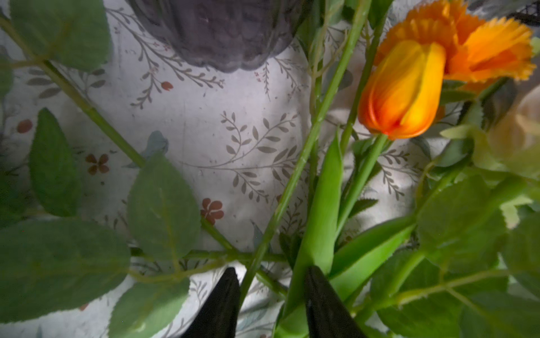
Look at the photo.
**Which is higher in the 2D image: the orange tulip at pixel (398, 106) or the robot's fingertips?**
the orange tulip at pixel (398, 106)

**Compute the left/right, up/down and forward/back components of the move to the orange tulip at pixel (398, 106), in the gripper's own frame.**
6 cm to the right, 7 cm up, 3 cm forward

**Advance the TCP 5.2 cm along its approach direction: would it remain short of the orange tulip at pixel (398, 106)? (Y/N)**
N

